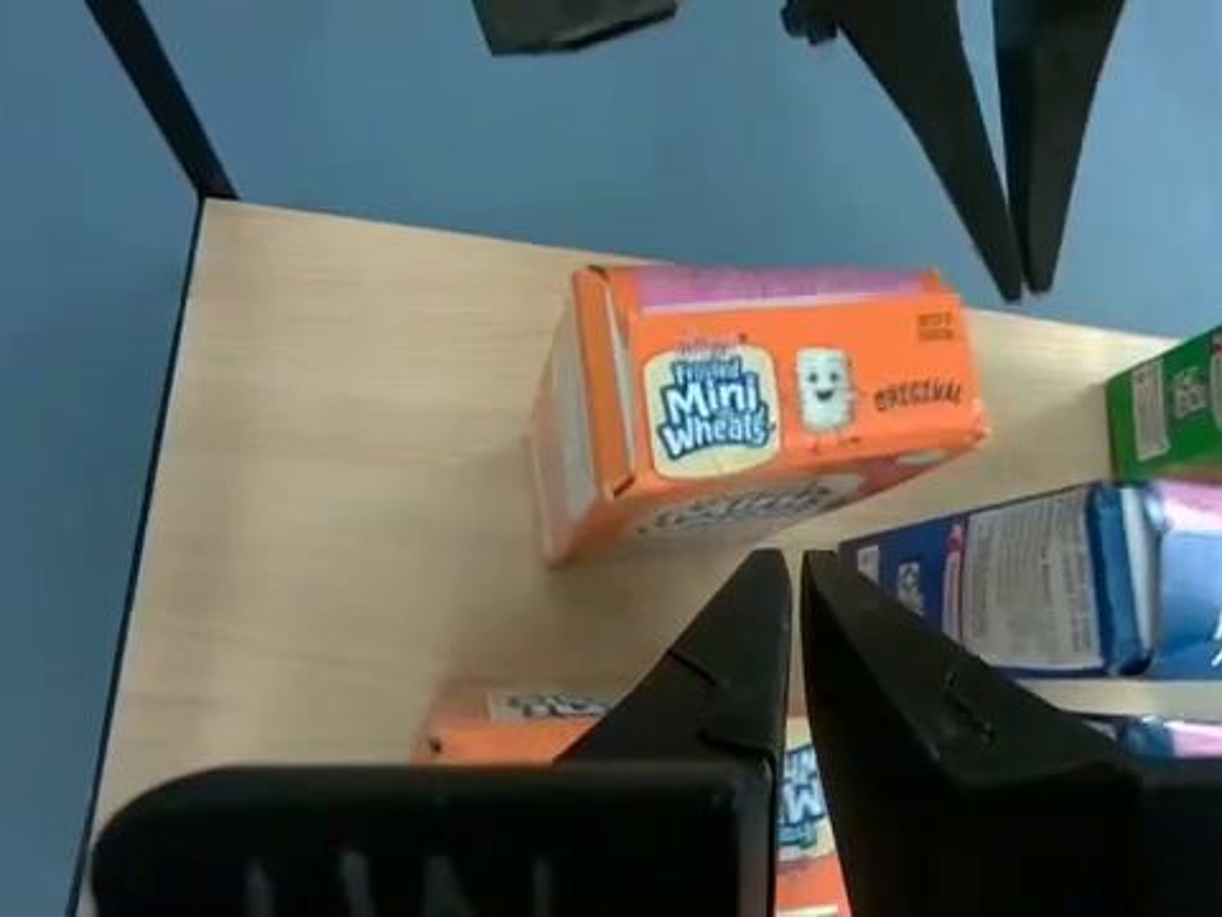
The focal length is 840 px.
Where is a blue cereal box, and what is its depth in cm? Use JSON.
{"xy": [1157, 582], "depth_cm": 15.8}
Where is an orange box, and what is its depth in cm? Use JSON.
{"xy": [754, 393], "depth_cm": 13.9}
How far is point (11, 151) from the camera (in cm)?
26.7
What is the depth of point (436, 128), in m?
0.315
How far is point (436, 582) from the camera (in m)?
0.237
